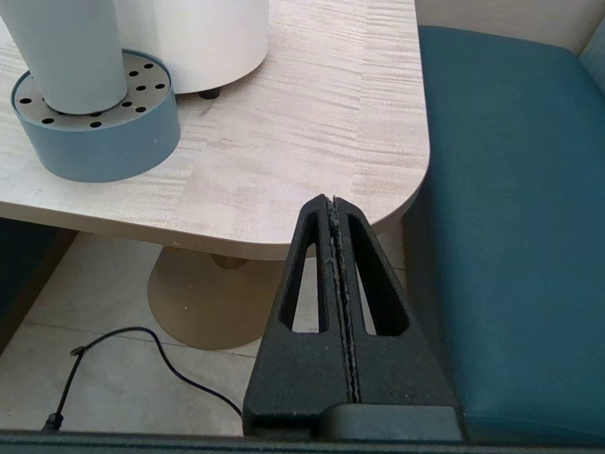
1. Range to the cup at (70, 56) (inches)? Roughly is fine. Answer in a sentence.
From the viewpoint of this photo, the cup at (70, 56) is 10 in away.
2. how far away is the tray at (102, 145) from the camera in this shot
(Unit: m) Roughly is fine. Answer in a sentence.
The estimated depth of the tray at (102, 145) from the camera is 0.29 m.
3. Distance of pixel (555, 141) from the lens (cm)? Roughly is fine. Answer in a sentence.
The distance from the camera to pixel (555, 141) is 94 cm.
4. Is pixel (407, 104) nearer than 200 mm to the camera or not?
no
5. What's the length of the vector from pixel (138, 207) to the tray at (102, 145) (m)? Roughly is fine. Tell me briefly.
Straight-line distance, pixel (138, 207) to the tray at (102, 145): 0.05 m.
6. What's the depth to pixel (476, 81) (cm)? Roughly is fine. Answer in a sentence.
The estimated depth of pixel (476, 81) from the camera is 108 cm.
